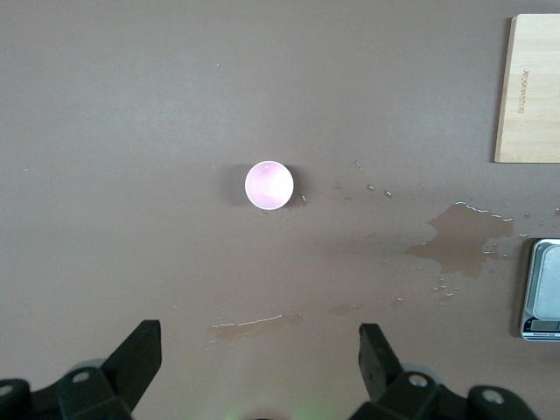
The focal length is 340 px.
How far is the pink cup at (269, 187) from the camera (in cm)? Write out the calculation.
True size ≈ 8.2 cm
Edge pixels: (269, 161), (269, 209)
Size in the image = 209 - 161 = 48 px
Depth = focal length × true size / size in the image = 340 × 8.2 / 48 = 58.1 cm
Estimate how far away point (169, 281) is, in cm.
65.5
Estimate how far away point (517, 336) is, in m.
0.67
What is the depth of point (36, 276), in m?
0.65
